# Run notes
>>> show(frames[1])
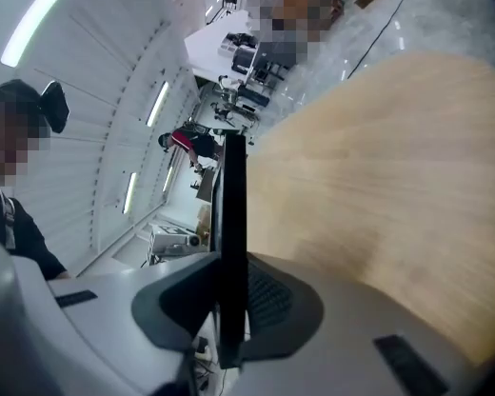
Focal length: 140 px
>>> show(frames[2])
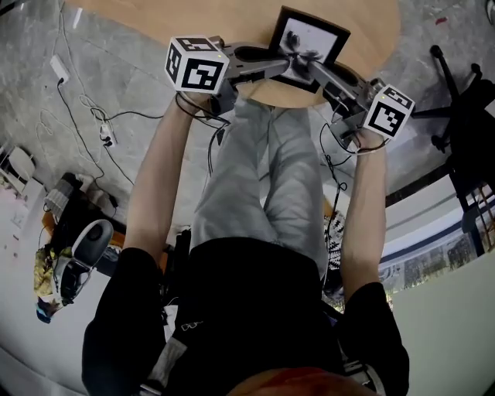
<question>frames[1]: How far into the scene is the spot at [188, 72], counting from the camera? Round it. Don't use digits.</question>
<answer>ten feet</answer>
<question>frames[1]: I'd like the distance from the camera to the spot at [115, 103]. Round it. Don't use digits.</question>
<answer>five feet</answer>
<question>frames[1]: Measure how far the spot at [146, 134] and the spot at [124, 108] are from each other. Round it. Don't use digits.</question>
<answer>four feet</answer>
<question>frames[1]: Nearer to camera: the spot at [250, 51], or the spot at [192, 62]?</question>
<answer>the spot at [250, 51]</answer>
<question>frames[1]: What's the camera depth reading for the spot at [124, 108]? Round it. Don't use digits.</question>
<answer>six feet</answer>
